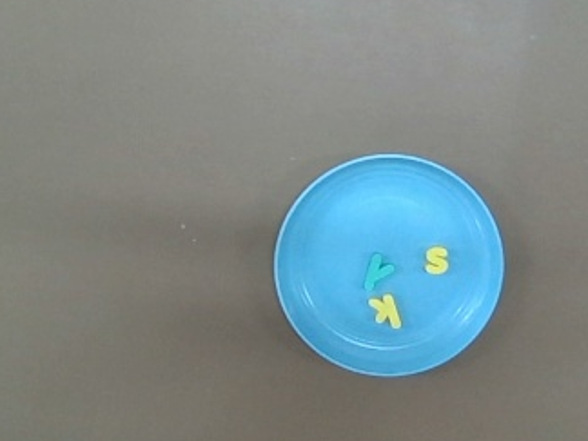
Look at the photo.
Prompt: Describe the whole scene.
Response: A round blue plate sits on a plain brownish surface, towards the lower right of the view. On it are three small letter-shaped pieces, two yellow and one green. The rest of the surface is mostly empty.

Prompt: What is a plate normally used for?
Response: Serving or holding food.

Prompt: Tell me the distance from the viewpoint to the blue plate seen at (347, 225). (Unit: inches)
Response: 24.4 in

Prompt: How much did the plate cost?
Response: I can't tell the plate's price from a photo.

